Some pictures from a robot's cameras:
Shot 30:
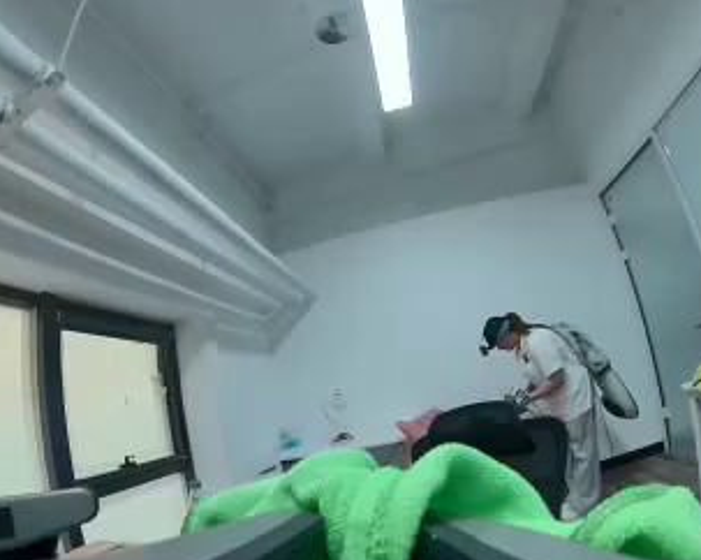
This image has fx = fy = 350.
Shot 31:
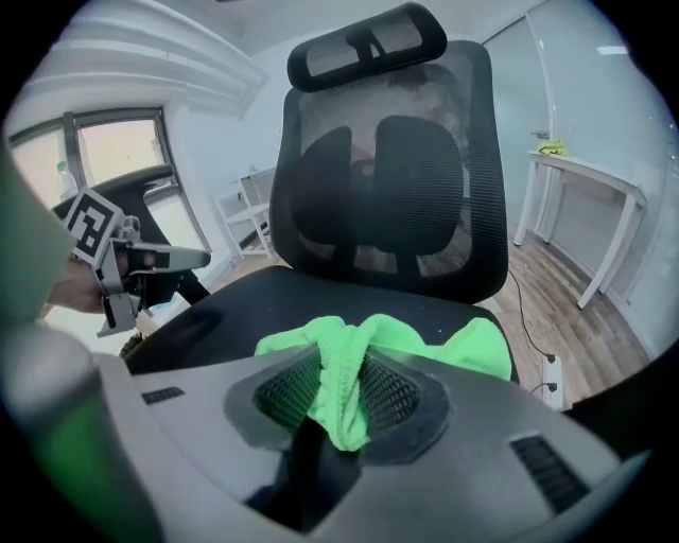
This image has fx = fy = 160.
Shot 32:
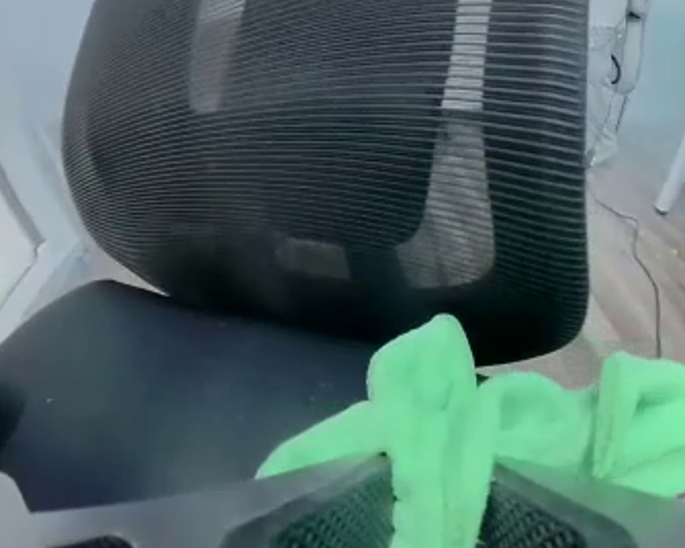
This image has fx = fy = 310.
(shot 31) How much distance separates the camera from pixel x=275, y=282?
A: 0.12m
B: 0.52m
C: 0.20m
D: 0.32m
D

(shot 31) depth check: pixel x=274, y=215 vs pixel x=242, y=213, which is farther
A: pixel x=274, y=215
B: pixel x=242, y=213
B

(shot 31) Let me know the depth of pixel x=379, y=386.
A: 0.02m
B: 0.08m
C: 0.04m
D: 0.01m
B

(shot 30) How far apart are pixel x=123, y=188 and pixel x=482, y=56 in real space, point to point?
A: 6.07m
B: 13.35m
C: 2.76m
C

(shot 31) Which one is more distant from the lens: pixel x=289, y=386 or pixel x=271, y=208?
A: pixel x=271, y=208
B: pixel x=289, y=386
A

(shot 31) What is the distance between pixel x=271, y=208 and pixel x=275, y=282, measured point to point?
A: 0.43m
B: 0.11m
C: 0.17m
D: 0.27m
C

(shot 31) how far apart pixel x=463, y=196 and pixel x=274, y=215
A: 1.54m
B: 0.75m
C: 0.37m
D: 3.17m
C

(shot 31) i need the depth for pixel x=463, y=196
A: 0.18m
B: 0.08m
A

